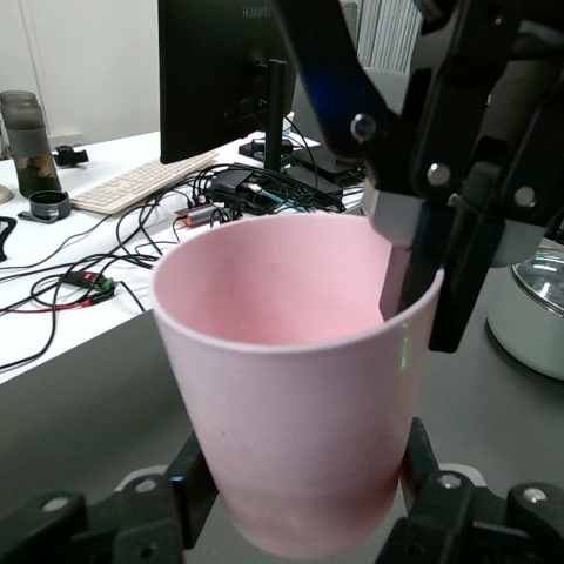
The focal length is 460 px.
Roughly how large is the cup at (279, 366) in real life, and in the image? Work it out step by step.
Physical span ~ 9.8 cm
Edge pixels: (246, 537), (310, 214)
Span in pixels = sqrt((310 - 246)**2 + (537 - 214)**2) = 329 px
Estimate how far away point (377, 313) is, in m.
0.15
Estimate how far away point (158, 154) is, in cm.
127.1
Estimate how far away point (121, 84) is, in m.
2.25
